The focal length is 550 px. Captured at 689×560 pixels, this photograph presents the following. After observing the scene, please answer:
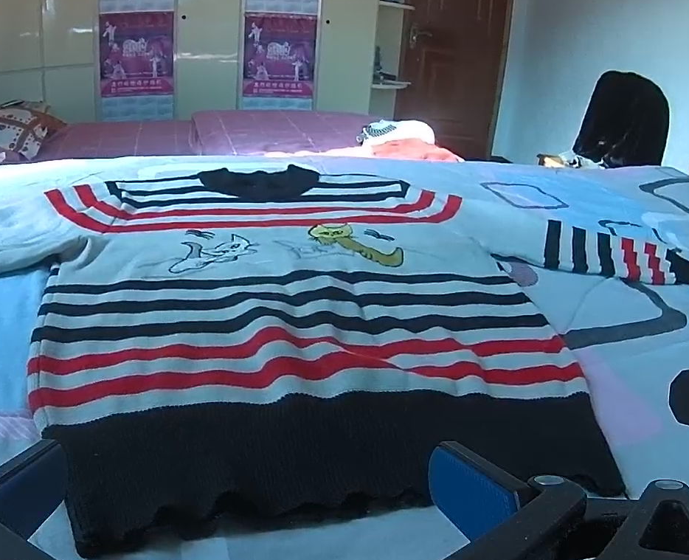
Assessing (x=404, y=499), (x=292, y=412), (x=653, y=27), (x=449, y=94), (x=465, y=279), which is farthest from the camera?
(x=449, y=94)

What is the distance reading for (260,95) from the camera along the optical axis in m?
2.92

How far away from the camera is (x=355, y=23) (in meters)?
2.90

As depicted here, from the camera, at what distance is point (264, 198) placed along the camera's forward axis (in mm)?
672

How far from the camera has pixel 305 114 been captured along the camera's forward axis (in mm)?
2404

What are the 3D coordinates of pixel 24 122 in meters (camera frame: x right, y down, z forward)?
(-1.164, -0.617, 1.760)

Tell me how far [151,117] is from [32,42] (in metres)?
0.78

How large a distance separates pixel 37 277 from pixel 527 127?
390.4 cm

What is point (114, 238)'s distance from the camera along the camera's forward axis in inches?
20.60

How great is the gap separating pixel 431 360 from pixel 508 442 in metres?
0.09

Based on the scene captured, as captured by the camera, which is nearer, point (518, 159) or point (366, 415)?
point (366, 415)

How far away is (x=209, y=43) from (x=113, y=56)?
507mm

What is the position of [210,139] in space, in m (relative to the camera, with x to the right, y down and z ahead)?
(-0.465, -0.506, 1.898)

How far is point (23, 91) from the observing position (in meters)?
2.44

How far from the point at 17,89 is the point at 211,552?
2.95 m

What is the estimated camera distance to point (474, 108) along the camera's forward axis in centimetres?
390.9

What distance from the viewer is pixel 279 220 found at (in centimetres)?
61.7

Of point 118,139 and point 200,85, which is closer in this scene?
point 118,139

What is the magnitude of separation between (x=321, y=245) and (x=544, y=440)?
1.029 feet

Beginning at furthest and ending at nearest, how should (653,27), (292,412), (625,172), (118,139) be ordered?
(653,27), (118,139), (625,172), (292,412)

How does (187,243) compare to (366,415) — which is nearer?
(366,415)

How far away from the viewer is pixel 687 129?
8.149 feet

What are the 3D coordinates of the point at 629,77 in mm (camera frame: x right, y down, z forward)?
(1676, -1163, 2732)
